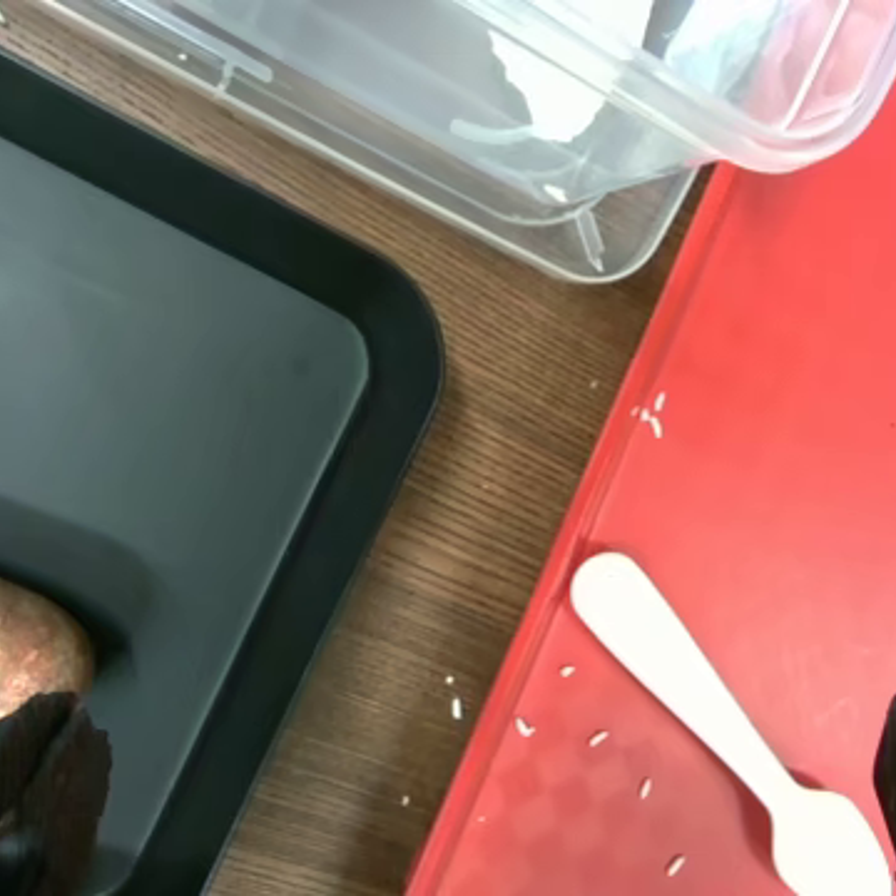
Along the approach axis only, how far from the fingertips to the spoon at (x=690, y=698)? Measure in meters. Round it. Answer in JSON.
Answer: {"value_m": 0.12}
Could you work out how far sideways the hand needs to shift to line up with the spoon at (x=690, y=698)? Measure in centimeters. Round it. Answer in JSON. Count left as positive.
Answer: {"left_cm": -6}
